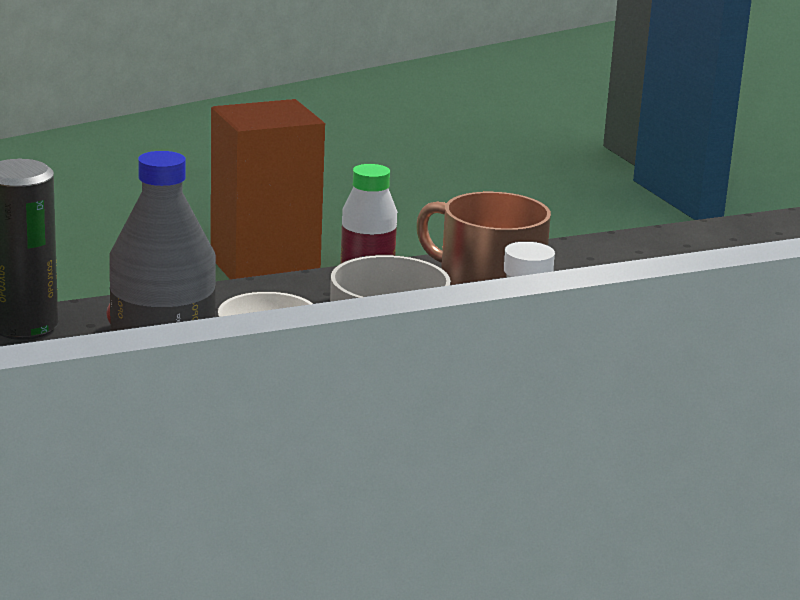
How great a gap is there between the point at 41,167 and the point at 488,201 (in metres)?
0.389

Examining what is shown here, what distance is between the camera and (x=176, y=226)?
3.802ft

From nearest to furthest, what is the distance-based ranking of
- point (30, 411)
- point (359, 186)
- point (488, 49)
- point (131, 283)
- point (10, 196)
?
point (30, 411)
point (131, 283)
point (10, 196)
point (359, 186)
point (488, 49)

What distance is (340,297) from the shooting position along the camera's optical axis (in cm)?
133.8

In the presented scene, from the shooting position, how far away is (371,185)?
1460 mm

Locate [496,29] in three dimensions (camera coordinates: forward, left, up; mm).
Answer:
(5743, -306, 858)

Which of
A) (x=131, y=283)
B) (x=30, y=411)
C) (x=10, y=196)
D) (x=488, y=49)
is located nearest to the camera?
(x=30, y=411)

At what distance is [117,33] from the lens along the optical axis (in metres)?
4.820

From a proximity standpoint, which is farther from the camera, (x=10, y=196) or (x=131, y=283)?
(x=10, y=196)

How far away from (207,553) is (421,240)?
824mm

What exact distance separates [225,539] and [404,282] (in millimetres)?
653

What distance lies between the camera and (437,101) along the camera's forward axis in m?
5.171

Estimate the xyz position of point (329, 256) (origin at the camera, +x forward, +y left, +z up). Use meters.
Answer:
(4.072, 0.159, 0.098)

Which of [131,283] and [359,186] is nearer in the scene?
[131,283]

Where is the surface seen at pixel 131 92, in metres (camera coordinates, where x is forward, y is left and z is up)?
(4.914, 0.729, 0.563)

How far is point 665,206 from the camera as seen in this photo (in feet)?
14.668

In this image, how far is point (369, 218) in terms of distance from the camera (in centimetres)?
146.4

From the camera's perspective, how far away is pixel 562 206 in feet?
14.555

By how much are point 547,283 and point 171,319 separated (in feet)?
1.409

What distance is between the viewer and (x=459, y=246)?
4.905 feet

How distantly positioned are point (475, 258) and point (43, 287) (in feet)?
1.149

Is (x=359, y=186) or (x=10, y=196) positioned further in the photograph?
(x=359, y=186)

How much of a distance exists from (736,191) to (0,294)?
3.411 m
